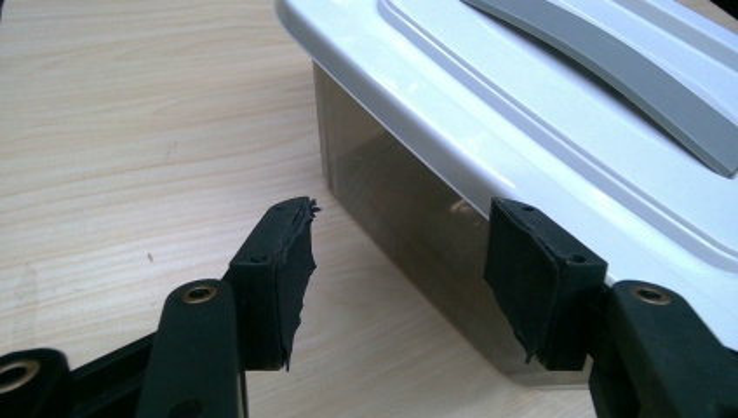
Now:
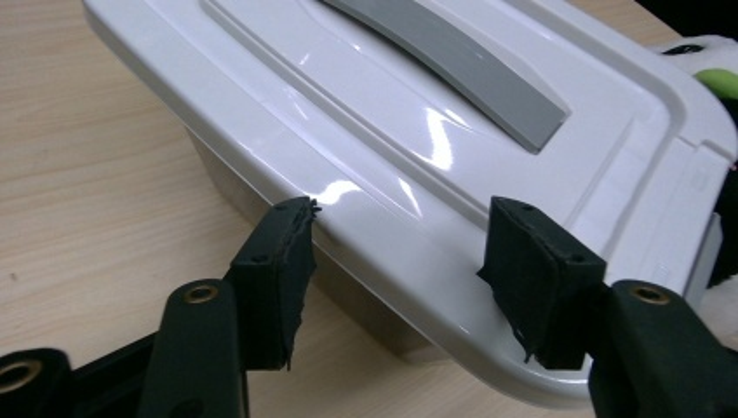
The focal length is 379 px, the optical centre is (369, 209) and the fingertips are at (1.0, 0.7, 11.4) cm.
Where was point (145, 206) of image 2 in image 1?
[263, 202]
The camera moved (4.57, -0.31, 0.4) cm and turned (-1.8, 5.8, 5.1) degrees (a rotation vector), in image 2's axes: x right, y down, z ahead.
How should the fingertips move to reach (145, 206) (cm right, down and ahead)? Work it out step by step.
In image 1: (263, 202)
Lens distortion: small
With the camera's turn undone = (263, 202) rotated by (1.8, -5.8, -5.1) degrees = (219, 201)
Parallax in x = 219 - 145 = 74 px
Pixels from centre = 219 - 369 = -150 px
Depth = (focal length * move right - pixels from centre * move ahead) / parallax = (379 * 4.57 - (-150) * 0.4) / 74 = (1732.03 - (-60)) / 74 = 1792.03 / 74 = 24.2 cm
Right of the camera = (x - centre x) * depth / focal length = (145 - 369) * 24.2 / 379 = -14.3 cm
Down from the camera = (y - centre y) * depth / focal length = (206 - 209) * 24.2 / 379 = -0.2 cm
Offset = (right, down, depth) - fingertips = (-14.3, -0.2, 24.2) - (1.0, 0.7, 11.4) = (-15.3, -0.9, 12.8) cm
Is that point where the fingertips would close? no
